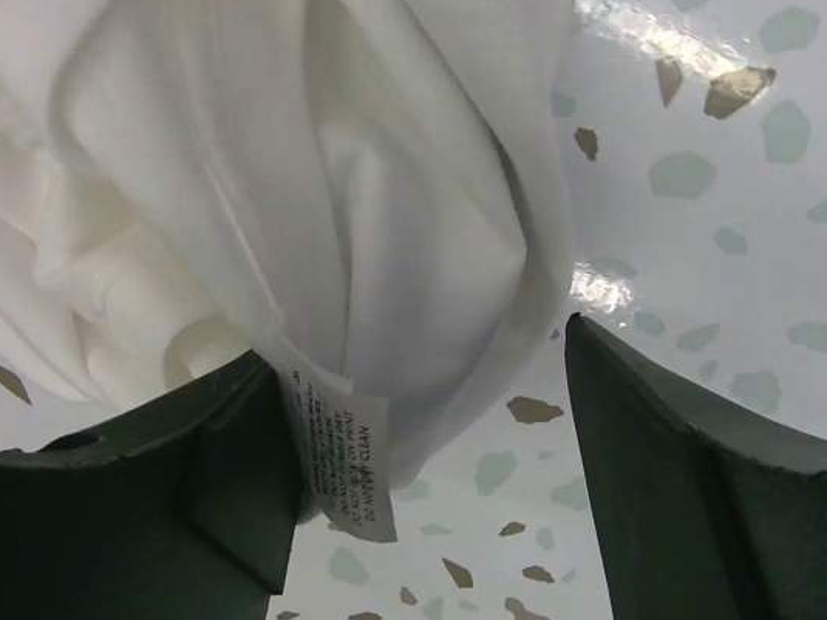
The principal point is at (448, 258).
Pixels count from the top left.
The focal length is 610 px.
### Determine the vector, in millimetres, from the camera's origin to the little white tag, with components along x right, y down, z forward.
-19, 31, 114

